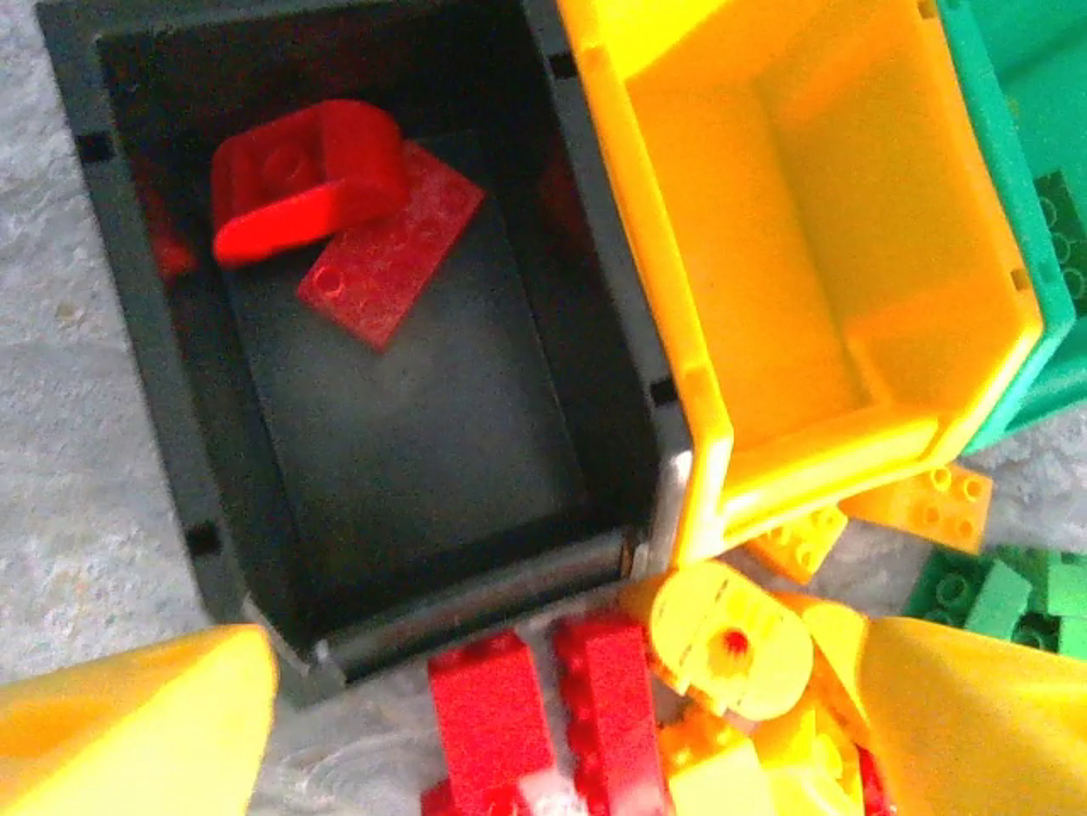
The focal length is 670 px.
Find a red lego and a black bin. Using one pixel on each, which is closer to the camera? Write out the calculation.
Red lego: at (318, 170), depth ≈ 19.5 cm
Black bin: at (379, 505), depth ≈ 22.6 cm
Compare the depths: 19.5 < 22.6
Closer to the camera: red lego
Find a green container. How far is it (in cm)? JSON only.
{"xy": [1016, 50], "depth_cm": 29.0}
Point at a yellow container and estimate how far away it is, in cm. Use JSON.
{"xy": [836, 281], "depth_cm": 26.3}
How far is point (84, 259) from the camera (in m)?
0.213
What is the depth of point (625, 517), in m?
0.209
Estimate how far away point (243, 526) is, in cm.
15.8
